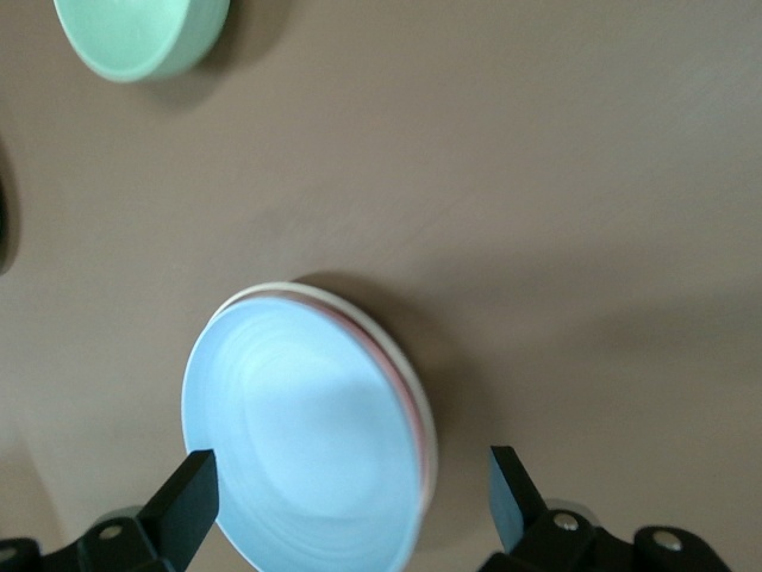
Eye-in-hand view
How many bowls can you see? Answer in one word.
One

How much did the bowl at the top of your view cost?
I can't tell the bowl's price from a photo.

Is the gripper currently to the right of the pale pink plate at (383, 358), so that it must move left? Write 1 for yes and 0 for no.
0

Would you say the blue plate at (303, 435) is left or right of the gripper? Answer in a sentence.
In this image, the blue plate at (303, 435) sits on the gripper's left.

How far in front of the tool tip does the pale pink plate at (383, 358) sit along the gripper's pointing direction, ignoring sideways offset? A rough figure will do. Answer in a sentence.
Depth-wise, along the approach, the pale pink plate at (383, 358) lies in front of the fingers by 10 cm.

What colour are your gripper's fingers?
Mostly black

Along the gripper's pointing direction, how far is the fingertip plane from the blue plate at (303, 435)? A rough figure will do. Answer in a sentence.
Ignoring sideways offset, the blue plate at (303, 435) is ahead of the fingertips along the tool axis by 14 cm.

